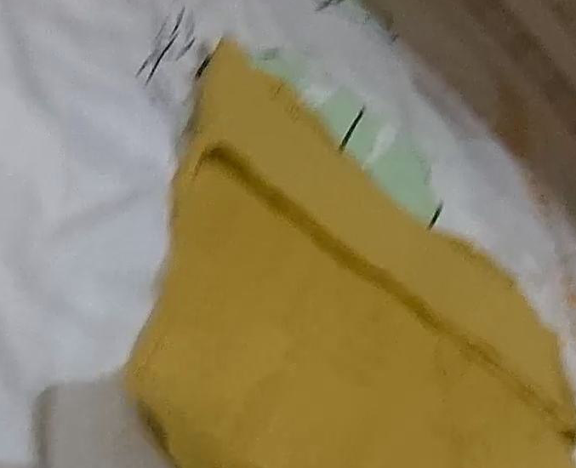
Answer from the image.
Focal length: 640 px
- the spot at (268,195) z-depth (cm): 35.7
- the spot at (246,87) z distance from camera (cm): 42.0
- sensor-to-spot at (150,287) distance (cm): 24.4
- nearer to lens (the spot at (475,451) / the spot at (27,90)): spot at (27,90)
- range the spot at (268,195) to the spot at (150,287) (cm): 12.9
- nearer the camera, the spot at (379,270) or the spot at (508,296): spot at (379,270)
